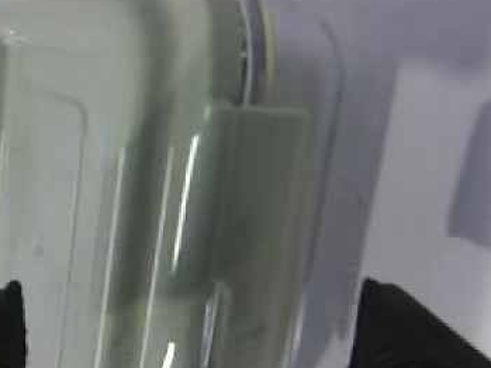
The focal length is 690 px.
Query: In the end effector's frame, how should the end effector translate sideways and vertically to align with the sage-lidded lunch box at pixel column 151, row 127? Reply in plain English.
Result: Shift 0.6 cm left and 3.0 cm up.
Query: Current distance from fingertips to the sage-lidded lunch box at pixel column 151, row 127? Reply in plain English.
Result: Distance from the fingertips to the sage-lidded lunch box: 3.9 cm.
